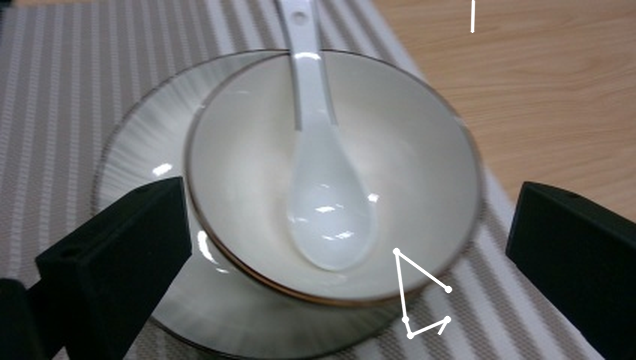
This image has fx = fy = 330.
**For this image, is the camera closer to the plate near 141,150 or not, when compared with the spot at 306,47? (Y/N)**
N

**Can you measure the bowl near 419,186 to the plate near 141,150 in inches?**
5.8 inches

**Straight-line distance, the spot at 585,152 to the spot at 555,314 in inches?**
5.2 inches

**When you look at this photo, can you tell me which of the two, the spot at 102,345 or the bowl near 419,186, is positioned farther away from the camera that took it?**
the bowl near 419,186

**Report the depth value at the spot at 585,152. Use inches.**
9.4 inches

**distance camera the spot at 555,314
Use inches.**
7.0 inches

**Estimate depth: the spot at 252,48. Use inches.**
10.2 inches

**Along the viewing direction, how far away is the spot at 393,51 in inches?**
10.8 inches

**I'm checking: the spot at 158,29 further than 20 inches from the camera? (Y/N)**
N

